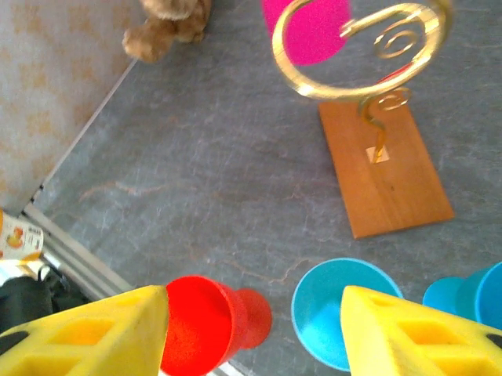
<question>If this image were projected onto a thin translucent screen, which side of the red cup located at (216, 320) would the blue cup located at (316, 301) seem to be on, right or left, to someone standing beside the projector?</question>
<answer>right</answer>
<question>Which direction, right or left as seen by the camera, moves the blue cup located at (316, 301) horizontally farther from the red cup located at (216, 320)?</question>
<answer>right</answer>
